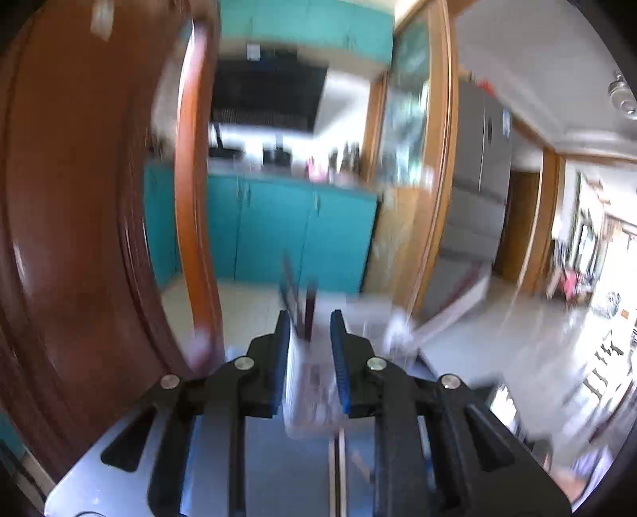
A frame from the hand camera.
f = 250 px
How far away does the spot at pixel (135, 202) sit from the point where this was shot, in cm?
Close to 14.4 cm.
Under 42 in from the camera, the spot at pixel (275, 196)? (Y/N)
N
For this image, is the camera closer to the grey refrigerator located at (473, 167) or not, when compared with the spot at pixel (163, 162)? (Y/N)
N
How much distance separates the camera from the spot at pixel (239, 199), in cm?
Estimated at 142.4 cm.
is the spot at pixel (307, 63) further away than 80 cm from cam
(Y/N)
Y
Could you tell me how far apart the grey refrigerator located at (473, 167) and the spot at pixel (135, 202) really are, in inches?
Somewhere around 72.4 in.
